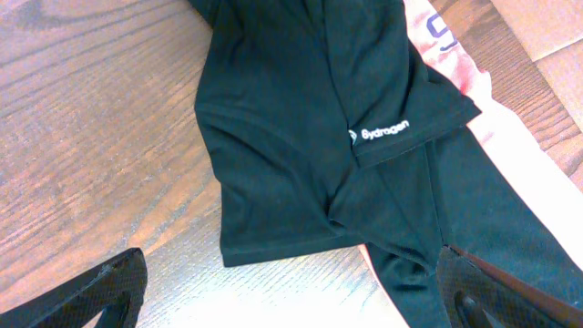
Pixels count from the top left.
Please say if the pink-red garment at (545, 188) is on the left or right of the tool.
[1] right [2] left
1

What's the camera's distance to the pink-red garment?
[1] 6 inches [2] 13 inches [3] 9 inches [4] 19 inches
2

